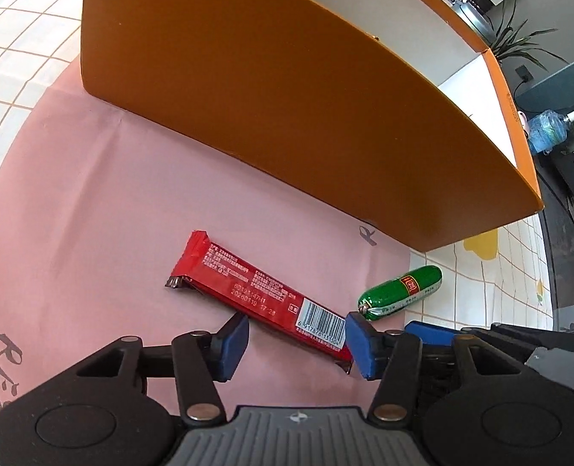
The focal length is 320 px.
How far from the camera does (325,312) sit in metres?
0.182

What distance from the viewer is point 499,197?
0.164 m

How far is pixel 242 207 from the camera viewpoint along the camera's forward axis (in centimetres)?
19.0

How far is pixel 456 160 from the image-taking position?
0.492 ft

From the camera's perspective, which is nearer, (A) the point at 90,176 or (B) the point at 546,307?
(A) the point at 90,176

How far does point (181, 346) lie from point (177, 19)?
132 mm

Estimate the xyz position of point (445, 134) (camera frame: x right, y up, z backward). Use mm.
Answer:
(77, 49, -136)

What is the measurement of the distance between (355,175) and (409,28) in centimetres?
21.3

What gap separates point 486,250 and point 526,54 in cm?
175.0

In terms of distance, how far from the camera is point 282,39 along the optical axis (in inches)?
4.51

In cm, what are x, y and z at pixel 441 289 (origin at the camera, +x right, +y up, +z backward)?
(13.8, -5.0, -25.7)

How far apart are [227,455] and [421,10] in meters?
0.357

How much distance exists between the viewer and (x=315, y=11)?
0.099 meters

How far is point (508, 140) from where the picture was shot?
205mm

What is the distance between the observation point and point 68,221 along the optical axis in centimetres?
14.0

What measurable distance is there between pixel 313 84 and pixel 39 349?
0.184m

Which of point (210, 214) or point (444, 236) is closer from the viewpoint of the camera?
point (210, 214)

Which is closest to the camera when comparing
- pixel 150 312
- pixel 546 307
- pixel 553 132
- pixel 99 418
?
pixel 99 418

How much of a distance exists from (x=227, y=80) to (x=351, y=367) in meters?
0.182

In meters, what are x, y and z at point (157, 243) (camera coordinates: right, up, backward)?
(-0.069, -0.005, -0.161)

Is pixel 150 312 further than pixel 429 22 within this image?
No

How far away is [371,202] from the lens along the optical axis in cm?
20.6

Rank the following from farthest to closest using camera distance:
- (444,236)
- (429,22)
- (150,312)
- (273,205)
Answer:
(429,22)
(444,236)
(273,205)
(150,312)
